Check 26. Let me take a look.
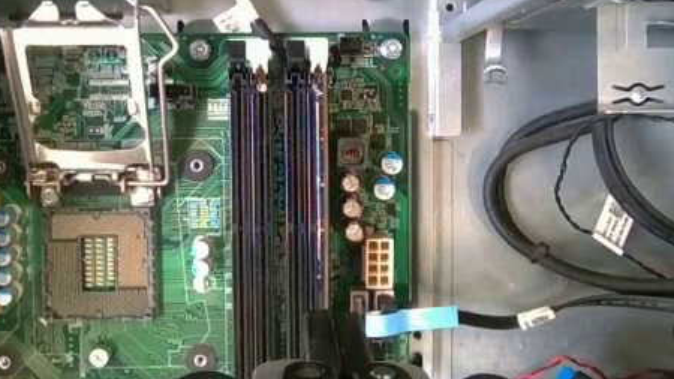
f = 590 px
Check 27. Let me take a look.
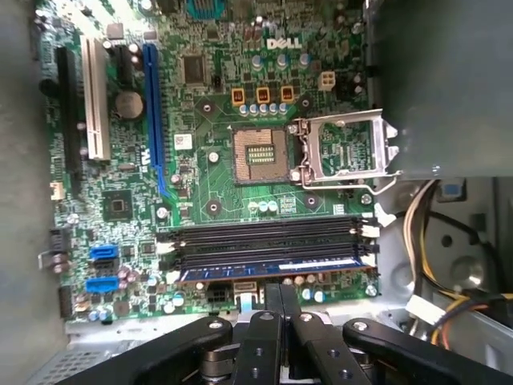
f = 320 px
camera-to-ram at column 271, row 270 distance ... 22.5 cm
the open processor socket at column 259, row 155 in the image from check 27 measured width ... 4.0 cm
